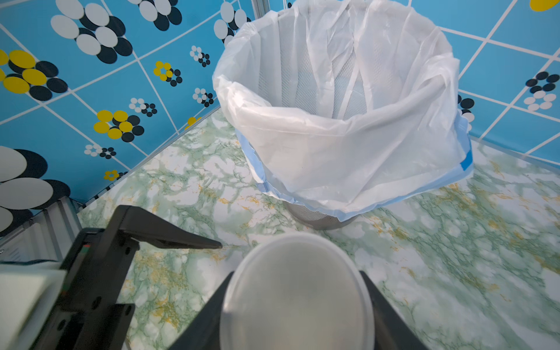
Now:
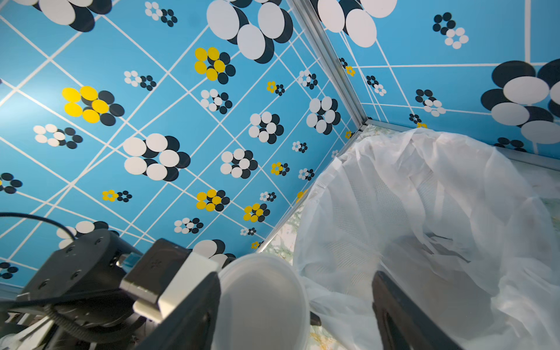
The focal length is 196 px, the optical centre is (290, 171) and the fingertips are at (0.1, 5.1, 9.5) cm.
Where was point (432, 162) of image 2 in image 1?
[359, 35]
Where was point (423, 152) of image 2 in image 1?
[355, 22]
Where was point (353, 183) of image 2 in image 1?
[282, 49]
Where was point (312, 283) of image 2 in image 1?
[240, 86]
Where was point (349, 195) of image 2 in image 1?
[276, 62]
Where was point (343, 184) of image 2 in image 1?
[273, 42]
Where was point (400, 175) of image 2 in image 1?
[328, 52]
